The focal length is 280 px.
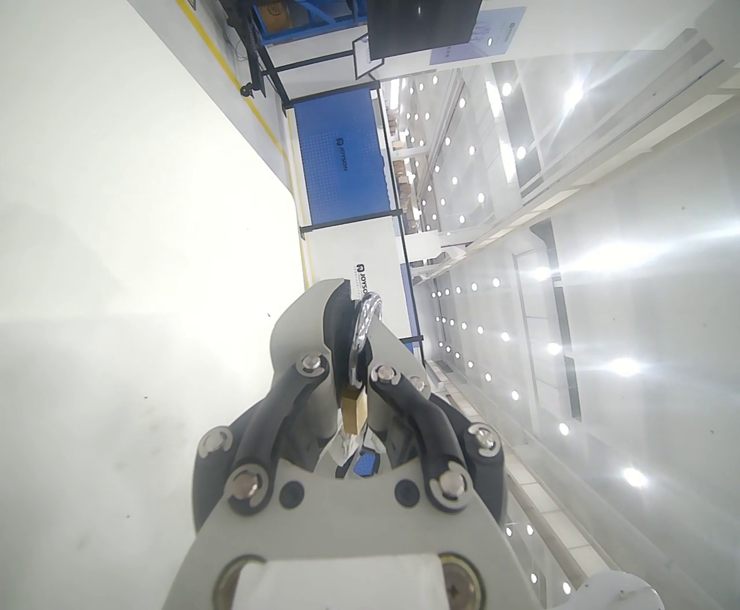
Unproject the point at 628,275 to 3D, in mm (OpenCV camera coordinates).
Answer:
(2798, -302, 2718)

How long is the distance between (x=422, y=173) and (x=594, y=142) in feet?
13.81

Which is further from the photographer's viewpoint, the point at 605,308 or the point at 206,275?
the point at 605,308

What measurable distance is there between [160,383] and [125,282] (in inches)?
3.22

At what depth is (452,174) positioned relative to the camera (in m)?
5.88

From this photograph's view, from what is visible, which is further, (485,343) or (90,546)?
(485,343)

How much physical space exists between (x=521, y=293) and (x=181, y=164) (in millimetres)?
5155

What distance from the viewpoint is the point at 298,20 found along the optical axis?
2194mm

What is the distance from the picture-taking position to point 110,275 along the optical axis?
0.591ft

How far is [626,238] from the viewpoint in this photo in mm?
2677

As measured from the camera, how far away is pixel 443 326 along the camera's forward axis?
694.6 centimetres

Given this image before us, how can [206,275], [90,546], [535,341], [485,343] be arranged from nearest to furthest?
[90,546] < [206,275] < [535,341] < [485,343]

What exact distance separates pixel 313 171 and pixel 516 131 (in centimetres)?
325.7

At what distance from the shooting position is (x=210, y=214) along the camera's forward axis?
31.1 cm

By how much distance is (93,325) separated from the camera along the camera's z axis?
0.17 m

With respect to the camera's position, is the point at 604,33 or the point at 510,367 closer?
the point at 604,33

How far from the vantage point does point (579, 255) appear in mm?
3305

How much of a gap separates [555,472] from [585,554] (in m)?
1.13

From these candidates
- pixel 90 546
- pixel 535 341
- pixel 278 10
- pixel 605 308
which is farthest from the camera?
pixel 535 341

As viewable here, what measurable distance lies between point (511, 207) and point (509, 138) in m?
1.05

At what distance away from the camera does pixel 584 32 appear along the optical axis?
2.23m

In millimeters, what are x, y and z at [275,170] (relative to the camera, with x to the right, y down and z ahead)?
(-798, -1282, 2606)

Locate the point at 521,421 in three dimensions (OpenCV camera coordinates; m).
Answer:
(2.990, 2.150, 4.981)
